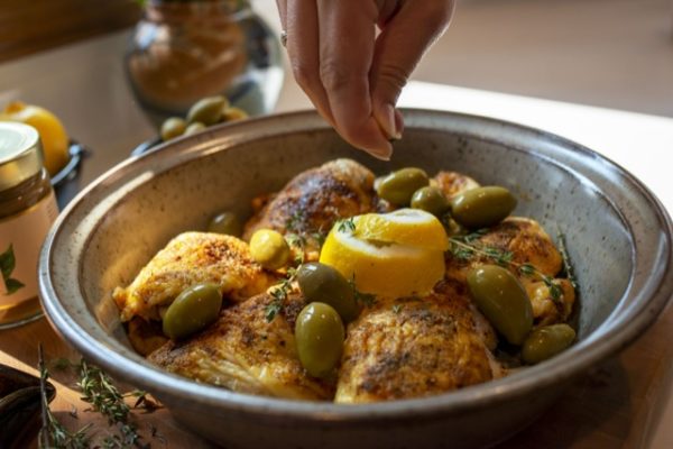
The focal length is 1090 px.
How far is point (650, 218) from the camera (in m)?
0.535
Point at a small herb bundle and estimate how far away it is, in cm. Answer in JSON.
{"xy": [507, 259], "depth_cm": 57.1}
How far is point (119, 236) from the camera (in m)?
0.610
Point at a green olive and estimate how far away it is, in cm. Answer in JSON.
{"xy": [501, 301], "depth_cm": 53.9}
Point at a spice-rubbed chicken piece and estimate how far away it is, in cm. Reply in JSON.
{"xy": [248, 354], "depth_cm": 52.6}
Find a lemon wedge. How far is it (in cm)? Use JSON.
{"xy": [389, 253], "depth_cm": 55.4}
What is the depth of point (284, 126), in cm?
69.2
